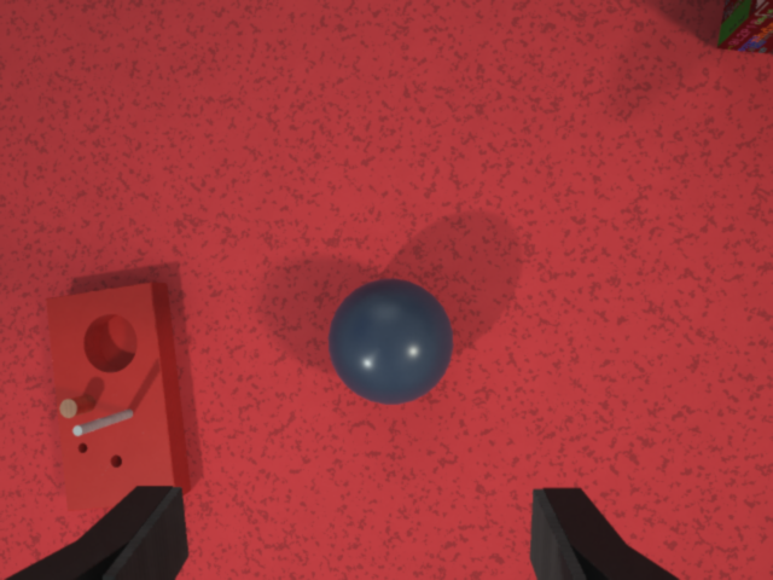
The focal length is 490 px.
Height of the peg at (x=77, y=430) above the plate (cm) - 3.5cm
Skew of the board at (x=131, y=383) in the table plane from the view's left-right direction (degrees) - 82°
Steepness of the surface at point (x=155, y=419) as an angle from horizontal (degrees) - 0°
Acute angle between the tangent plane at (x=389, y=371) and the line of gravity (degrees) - 67°
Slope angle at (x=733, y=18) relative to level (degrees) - 90°
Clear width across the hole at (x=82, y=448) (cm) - 0.5cm
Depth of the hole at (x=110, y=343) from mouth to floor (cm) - 1.2cm
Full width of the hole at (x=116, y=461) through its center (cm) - 0.7cm
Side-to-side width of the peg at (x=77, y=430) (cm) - 0.4cm
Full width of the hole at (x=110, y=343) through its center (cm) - 3.1cm
